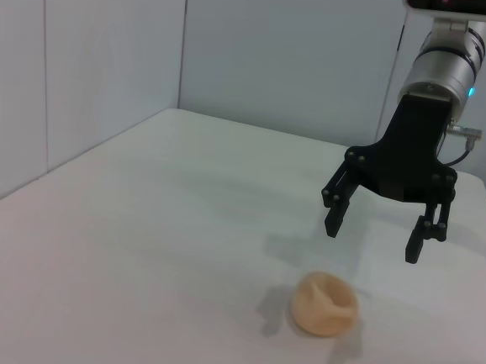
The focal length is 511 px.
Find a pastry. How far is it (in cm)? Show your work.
Pixel: (325, 303)
Edges: (293, 292), (357, 319)
Size in the image = sqrt((357 - 293)^2 + (319 - 292)^2) = 69 px
True size: about 6.2 cm
Distance = focal length * true size / size in the image = 511 * 6.2 / 69 = 45.9 cm
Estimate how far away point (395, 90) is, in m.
0.907
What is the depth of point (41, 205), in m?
0.593
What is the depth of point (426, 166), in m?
0.435
